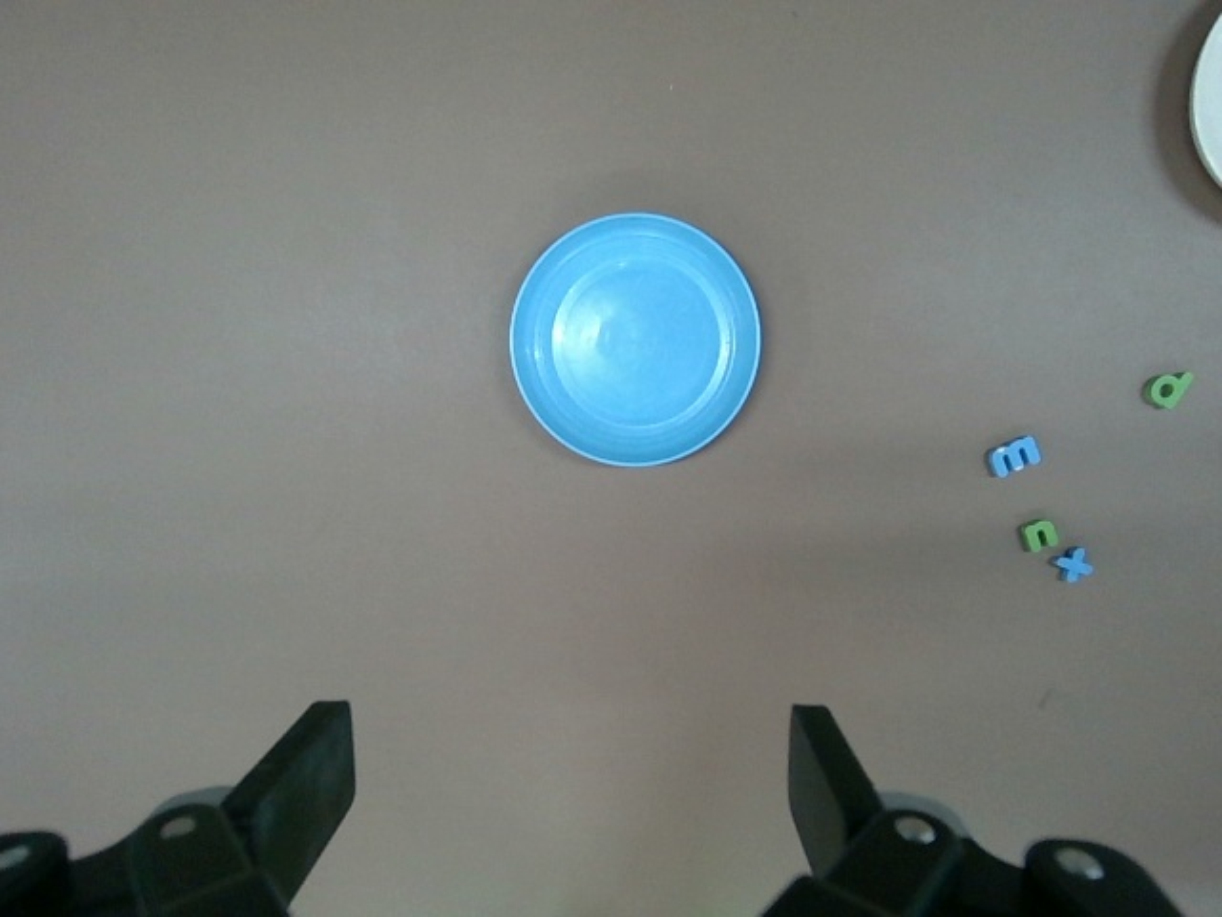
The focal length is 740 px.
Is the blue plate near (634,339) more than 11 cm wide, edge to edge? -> yes
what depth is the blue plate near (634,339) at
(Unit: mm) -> Looks like 609 mm.
